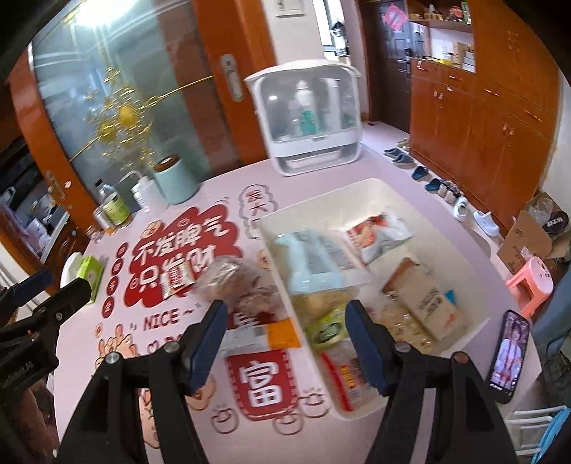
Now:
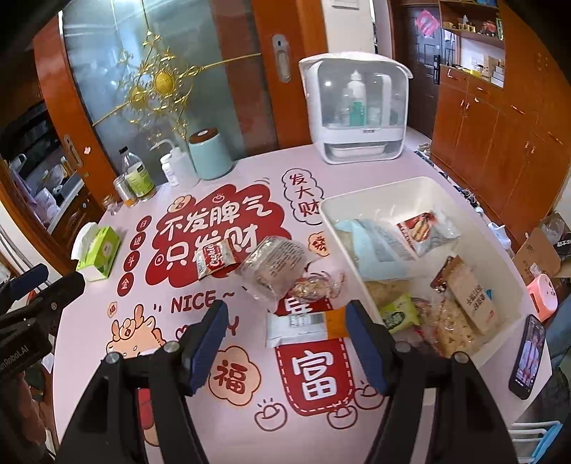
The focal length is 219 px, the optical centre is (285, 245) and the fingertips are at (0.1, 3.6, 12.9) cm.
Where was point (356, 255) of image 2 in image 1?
[288, 269]
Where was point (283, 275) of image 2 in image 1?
[228, 292]
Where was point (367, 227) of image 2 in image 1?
[305, 240]
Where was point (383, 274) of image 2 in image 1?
[317, 286]
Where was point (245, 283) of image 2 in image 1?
[199, 301]
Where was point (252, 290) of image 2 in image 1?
[203, 307]
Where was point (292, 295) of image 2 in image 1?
[240, 310]
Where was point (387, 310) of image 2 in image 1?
[324, 322]
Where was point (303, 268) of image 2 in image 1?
[251, 284]
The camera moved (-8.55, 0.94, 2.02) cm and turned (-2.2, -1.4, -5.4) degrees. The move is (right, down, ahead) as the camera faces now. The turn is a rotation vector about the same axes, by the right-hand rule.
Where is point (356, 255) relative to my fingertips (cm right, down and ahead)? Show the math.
Same point in image 1: (288, 269)
Lens distortion: small
Corrected for the turn = (288, 269) rotated by (2.2, 1.4, 5.4) degrees = (291, 261)
Shift in x = 291 - 356 = -65 px
Pixels from centre = 291 - 285 = 6 px
Depth = (focal length * move right - pixels from centre * move ahead) / shift = (219 * (-8.55) - 6 * 2.02) / (-65) = (-1872.45 - 12.12) / (-65) = -1884.57 / (-65) = 29.0 cm
Right of the camera ~ 9.7 cm
Down from the camera ~ 1.3 cm
Offset = (right, down, depth) - fingertips = (9.7, 1.3, 29.0) - (0.1, 3.6, 12.9) = (9.6, -2.3, 16.1) cm
Between the fingers? no
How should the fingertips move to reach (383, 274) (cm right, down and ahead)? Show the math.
Same point in image 1: (317, 286)
Lens distortion: too large to triangulate
Depth by eye ~ 26.6 cm
Right of the camera ~ 12.8 cm
Down from the camera ~ 3.8 cm
Offset = (right, down, depth) - fingertips = (12.8, 3.8, 26.6) - (0.1, 3.6, 12.9) = (12.7, 0.2, 13.7) cm
Between the fingers? no
